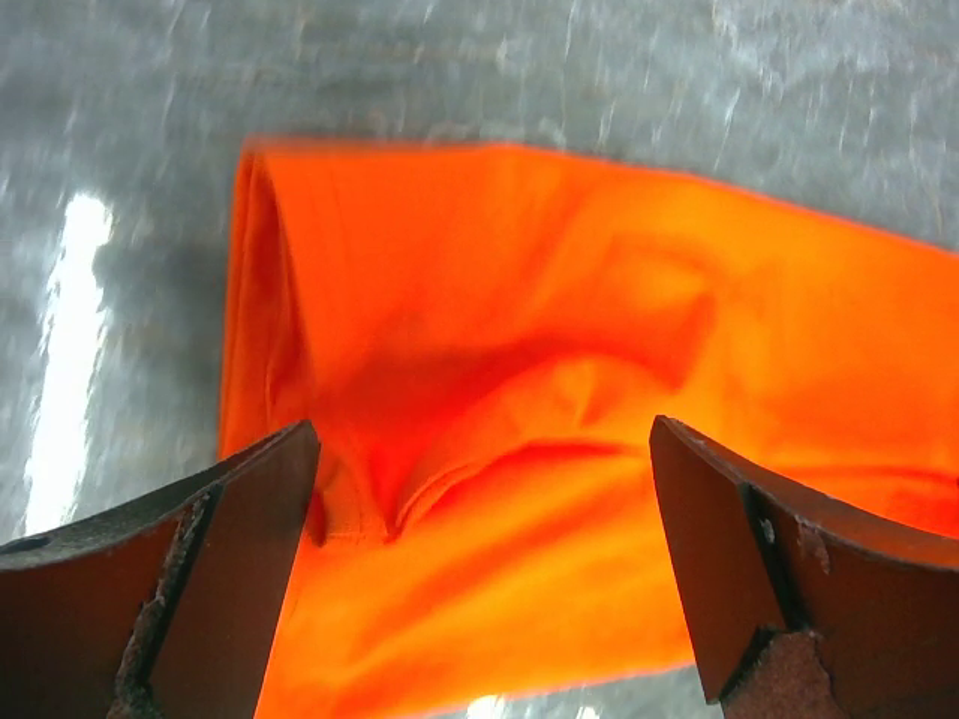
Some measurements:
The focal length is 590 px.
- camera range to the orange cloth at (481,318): 7.4 inches
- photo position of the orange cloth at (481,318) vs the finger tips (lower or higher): higher
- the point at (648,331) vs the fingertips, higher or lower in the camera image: higher
